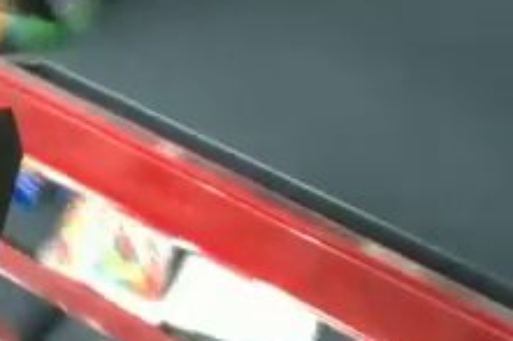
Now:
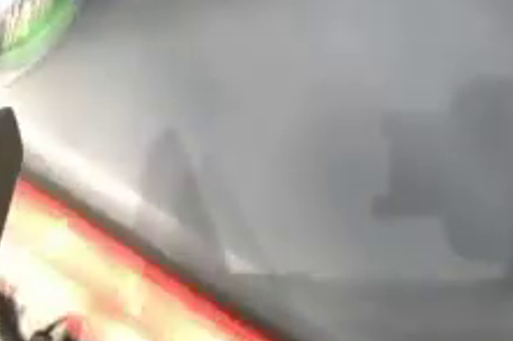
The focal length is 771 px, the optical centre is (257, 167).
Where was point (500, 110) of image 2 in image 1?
[292, 11]
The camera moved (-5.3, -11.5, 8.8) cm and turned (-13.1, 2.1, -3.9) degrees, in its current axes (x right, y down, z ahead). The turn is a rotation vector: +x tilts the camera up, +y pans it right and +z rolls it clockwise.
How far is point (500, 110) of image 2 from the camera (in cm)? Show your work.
Match in image 1: (292, 11)
Lens distortion: small
Corrected for the turn = (292, 11) rotated by (13.1, -2.1, 3.9) degrees = (283, -182)
Parallax in y = -182 - 110 = -292 px
Pixels from centre = -182 - 167 = -349 px
Depth = (focal length * move down - pixels from centre * move ahead) / parallax = (771 * (-11.5) - (-349) * 8.8) / (-292) = (-8866.5 - (-3071.2)) / (-292) = -5795.3 / (-292) = 19.8 cm
